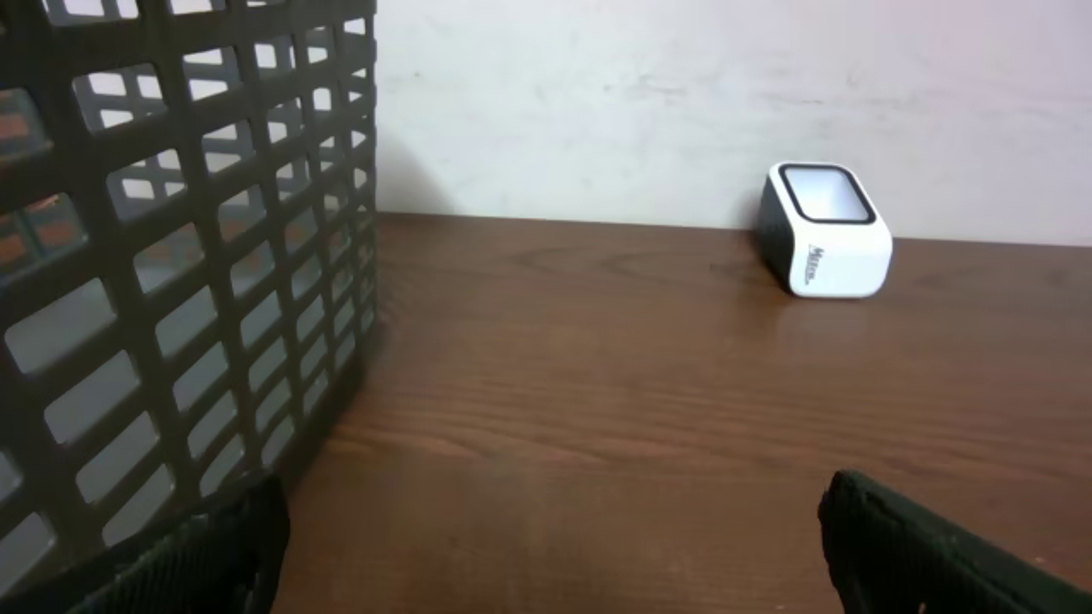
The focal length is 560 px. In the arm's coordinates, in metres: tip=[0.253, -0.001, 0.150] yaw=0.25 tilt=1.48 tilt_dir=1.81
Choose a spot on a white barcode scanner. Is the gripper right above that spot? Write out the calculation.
White barcode scanner: at (824, 236)
Where the gripper would land: below the picture
Error right in the picture ≈ 0.236 m
Error up in the picture ≈ 0.364 m
Picture right, in the arm's axes = (cos(yaw), sin(yaw)) = (cos(0.25), sin(0.25)) = (0.969, 0.247)
Picture up, in the arm's axes = (-sin(yaw), cos(yaw)) = (-0.247, 0.969)
Move = error right · picture right + error up · picture up = 0.236 · (0.969, 0.247) + 0.364 · (-0.247, 0.969) = (0.139, 0.411) m
Target = tip + move = (0.253, -0.001) + (0.139, 0.411) = (0.392, 0.410) m
Distance to move = √(0.139² + 0.411²) = 0.434 m
Lined up (within 0.02 m)? 0.434 ≥ 0.02, so no
